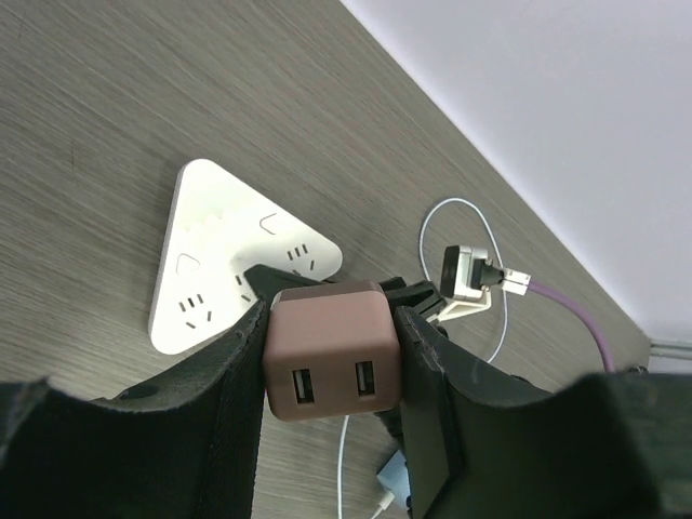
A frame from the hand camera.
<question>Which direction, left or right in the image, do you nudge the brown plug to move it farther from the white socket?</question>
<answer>Right.</answer>
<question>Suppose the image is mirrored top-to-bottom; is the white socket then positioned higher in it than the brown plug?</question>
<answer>No.</answer>
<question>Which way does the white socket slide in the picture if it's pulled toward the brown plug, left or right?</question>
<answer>Right.</answer>
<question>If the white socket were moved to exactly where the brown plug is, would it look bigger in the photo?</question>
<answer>Yes.</answer>
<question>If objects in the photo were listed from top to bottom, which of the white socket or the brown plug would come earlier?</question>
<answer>The white socket.</answer>
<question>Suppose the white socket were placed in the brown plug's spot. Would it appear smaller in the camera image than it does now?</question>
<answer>No.</answer>
